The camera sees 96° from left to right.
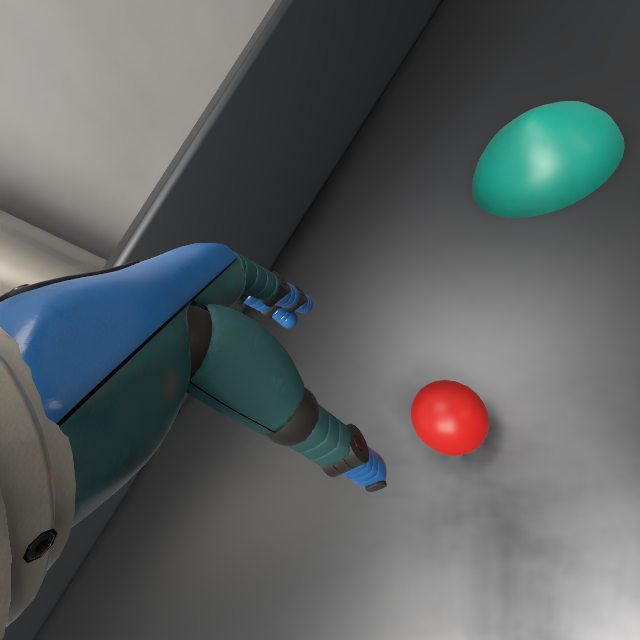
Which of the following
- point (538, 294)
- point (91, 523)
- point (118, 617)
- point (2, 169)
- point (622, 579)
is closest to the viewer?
point (622, 579)

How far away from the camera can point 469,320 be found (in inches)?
10.68

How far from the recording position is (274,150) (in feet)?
1.418

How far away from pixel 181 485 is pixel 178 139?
88.3 cm

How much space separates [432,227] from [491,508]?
277 mm

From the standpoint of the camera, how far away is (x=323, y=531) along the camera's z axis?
277mm

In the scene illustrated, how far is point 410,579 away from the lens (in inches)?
8.75

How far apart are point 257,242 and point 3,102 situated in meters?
0.688

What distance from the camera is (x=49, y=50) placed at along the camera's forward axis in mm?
632

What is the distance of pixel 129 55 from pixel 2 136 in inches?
13.56

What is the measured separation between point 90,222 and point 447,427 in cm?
97.6

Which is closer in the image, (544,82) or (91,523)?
(544,82)

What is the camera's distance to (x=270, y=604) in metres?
0.280

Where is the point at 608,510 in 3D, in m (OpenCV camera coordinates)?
(0.177, 0.117, 0.177)

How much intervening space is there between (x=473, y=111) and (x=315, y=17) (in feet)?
0.833

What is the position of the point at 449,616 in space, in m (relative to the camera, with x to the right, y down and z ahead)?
(0.090, 0.207, 0.201)

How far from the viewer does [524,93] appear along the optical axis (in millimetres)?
333

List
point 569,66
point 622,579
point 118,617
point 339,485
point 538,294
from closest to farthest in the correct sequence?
point 622,579
point 538,294
point 339,485
point 569,66
point 118,617

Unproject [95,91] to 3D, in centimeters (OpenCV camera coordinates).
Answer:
(-54.1, -55.0, 69.5)

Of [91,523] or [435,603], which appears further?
[91,523]

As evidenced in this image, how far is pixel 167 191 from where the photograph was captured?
0.372 m

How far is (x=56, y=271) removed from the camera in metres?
0.638

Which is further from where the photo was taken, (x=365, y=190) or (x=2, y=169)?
(x=2, y=169)
